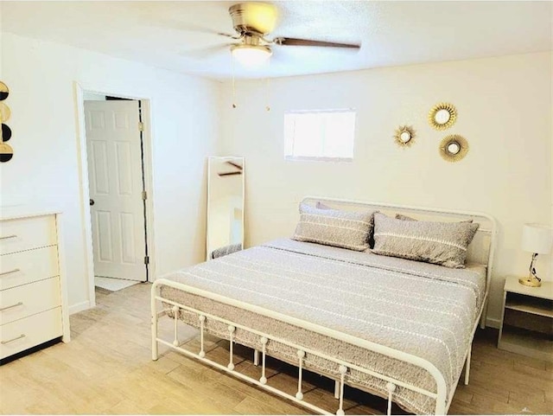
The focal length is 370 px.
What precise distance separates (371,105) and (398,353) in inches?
103

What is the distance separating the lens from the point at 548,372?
2553mm

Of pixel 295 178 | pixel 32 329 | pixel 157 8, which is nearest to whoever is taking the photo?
pixel 157 8

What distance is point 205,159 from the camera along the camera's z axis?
4434 mm

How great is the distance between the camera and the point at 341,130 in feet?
12.6

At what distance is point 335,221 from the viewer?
343 centimetres

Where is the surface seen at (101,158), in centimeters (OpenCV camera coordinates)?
(-191, -54, 405)

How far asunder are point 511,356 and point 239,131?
11.3 feet

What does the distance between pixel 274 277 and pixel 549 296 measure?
200 cm

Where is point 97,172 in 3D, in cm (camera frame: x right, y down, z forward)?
(-198, -39, 410)

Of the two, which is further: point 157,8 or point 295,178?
point 295,178

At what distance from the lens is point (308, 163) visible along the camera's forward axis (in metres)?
4.04

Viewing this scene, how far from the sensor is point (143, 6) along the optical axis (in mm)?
2123

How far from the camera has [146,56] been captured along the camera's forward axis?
3293 millimetres

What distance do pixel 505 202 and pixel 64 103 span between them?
3747 mm

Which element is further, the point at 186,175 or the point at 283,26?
the point at 186,175

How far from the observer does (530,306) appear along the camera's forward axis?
2.85m

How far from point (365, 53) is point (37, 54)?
8.40ft

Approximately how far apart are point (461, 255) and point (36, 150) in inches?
135

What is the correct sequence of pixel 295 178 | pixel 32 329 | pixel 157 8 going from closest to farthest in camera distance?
pixel 157 8, pixel 32 329, pixel 295 178

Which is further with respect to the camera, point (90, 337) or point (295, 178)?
point (295, 178)

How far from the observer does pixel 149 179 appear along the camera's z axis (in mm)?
3883

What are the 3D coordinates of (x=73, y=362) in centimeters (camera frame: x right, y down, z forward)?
(-139, 106, 254)
